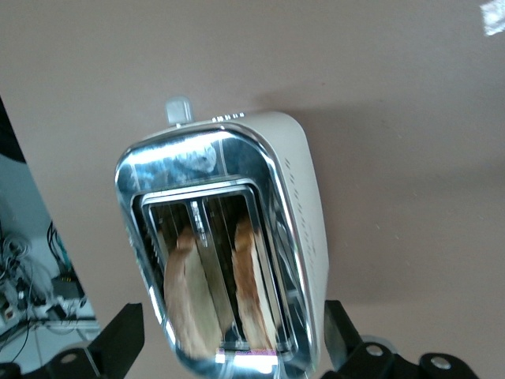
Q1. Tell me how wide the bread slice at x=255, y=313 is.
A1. About 2.0cm

